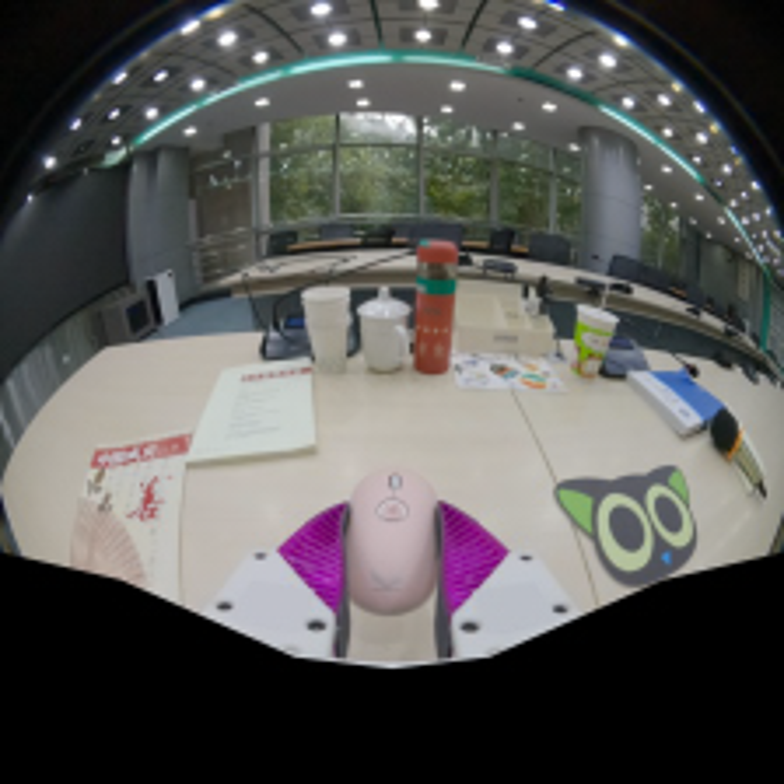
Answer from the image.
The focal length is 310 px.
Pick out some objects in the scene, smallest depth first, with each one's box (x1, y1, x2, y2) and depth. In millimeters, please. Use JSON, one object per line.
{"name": "white paper document", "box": [189, 360, 315, 462], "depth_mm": 428}
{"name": "red thermos bottle", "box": [413, 238, 458, 374], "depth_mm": 438}
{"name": "white paper cup", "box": [570, 304, 620, 378], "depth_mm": 460}
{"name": "white paper cup", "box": [301, 287, 350, 326], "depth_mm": 460}
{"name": "white ceramic mug", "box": [357, 287, 410, 371], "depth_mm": 471}
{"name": "white paper cup", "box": [304, 315, 350, 374], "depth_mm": 495}
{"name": "sticker sheet", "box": [452, 354, 567, 392], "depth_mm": 551}
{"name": "beige tissue box", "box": [455, 280, 553, 357], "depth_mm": 620}

